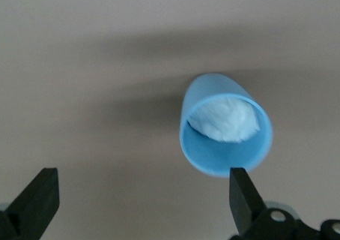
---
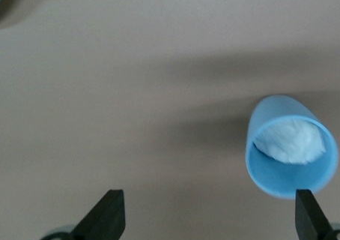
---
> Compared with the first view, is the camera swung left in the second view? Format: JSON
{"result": "yes"}
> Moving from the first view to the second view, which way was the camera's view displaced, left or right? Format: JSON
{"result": "left"}
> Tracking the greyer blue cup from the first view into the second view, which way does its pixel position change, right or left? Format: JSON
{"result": "right"}
